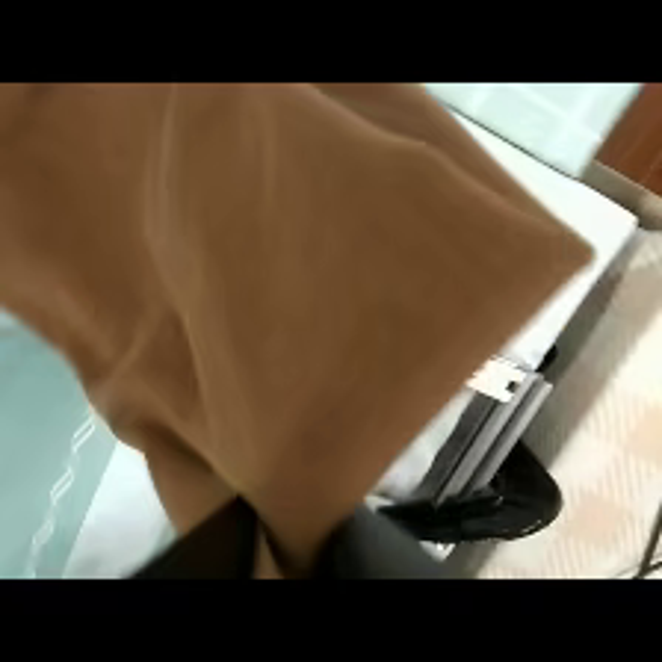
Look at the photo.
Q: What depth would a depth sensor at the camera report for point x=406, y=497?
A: 45.0 cm
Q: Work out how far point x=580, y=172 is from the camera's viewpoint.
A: 39.3 cm
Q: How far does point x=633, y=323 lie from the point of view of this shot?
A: 43.2 cm
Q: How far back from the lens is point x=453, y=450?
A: 44.3 cm
